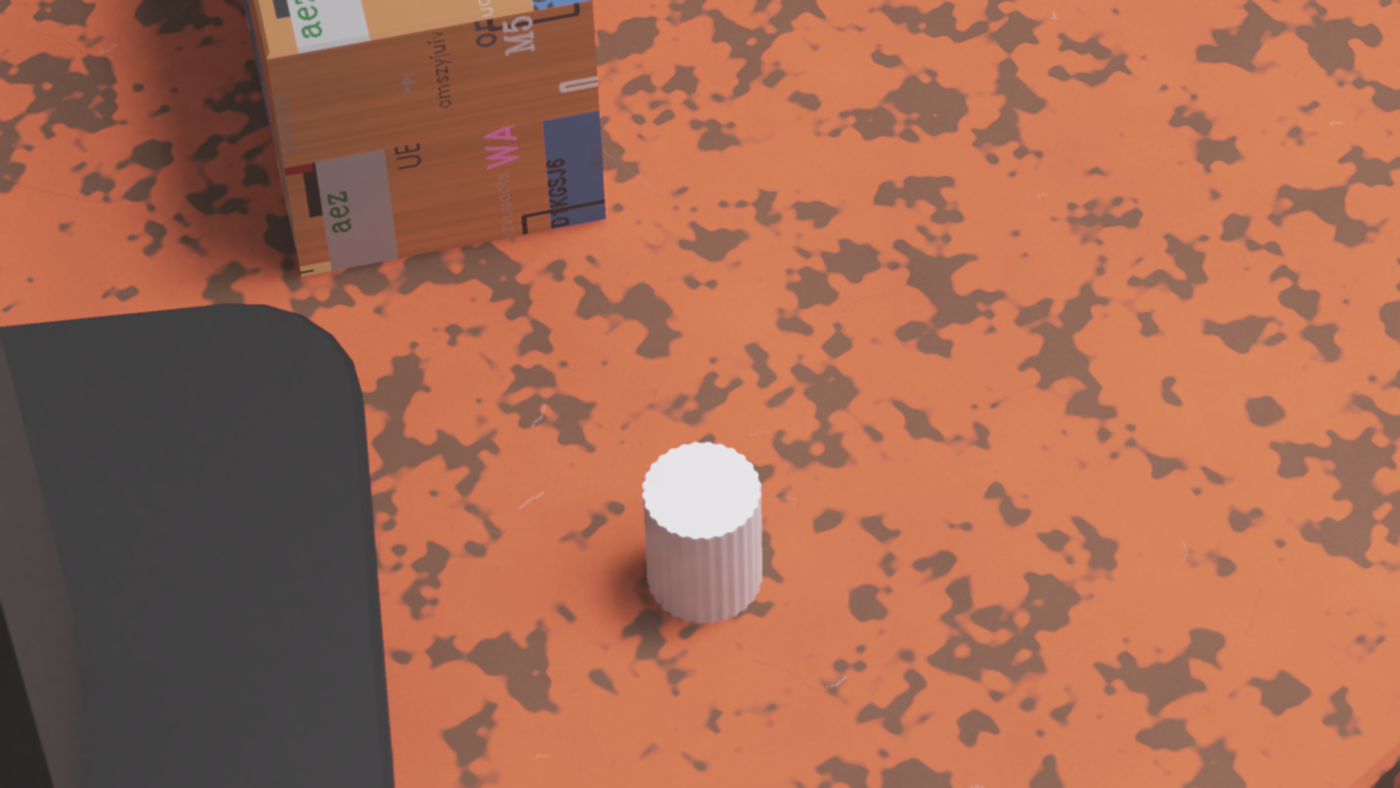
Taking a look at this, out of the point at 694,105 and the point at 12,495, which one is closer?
the point at 12,495

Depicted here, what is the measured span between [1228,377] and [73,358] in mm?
225

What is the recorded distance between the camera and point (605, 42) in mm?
845

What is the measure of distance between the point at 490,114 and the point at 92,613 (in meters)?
0.12

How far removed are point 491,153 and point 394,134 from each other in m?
0.02

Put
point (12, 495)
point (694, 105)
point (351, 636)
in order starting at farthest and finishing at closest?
1. point (694, 105)
2. point (351, 636)
3. point (12, 495)

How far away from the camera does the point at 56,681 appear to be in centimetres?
69.3

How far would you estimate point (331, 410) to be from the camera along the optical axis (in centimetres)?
77.7

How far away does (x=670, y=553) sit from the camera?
2.435 feet

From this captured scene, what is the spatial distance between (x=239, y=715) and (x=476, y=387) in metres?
0.09

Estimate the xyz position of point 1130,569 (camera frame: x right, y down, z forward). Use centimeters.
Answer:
(8.1, 3.3, 76.3)

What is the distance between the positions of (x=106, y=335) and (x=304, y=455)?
50 millimetres

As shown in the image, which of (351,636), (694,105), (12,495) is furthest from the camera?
(694,105)

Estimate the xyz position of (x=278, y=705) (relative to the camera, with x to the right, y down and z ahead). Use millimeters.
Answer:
(-77, 57, 737)

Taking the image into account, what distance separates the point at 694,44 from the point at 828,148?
40mm

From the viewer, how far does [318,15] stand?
761 millimetres

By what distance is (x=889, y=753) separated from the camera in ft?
2.43

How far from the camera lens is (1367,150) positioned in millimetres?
823

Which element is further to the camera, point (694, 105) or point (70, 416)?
point (694, 105)

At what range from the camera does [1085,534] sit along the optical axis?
2.520 feet

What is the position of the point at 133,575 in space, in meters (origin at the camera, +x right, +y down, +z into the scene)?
(-0.106, 0.034, 0.755)

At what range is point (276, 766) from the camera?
0.73 meters
